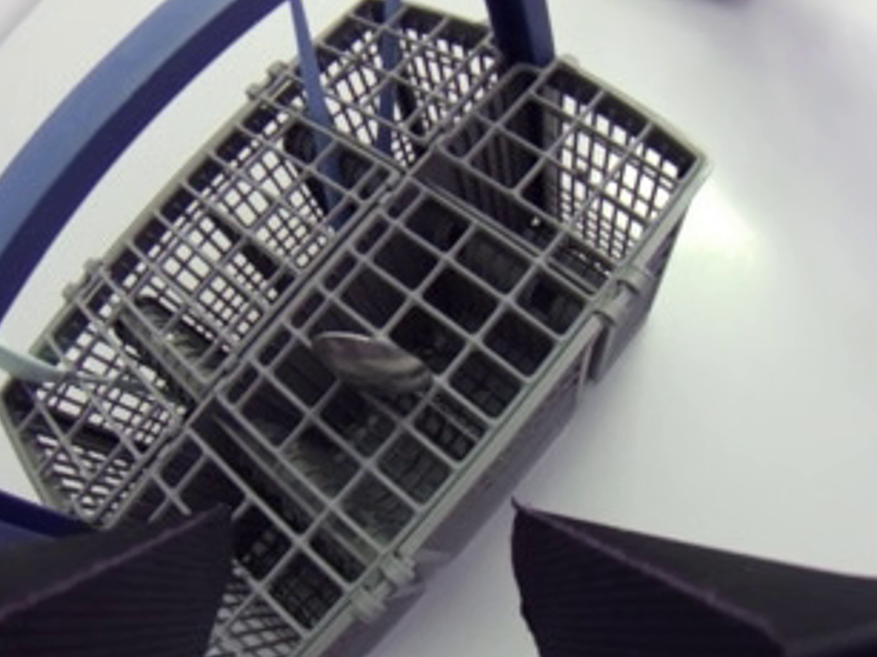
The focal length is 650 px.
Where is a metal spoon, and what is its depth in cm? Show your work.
Location: (369, 361)
Endpoints: (313, 344), (427, 382)
Apparent size = √((427 − 313)² + (382 − 344)²) = 120 px
Physical size ≈ 3.1 cm
Depth = focal length × physical size / apparent size = 650 × 3.1 / 120 = 16.8 cm
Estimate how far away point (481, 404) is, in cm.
17.4
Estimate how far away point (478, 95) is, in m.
0.196
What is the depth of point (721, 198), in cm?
28.8
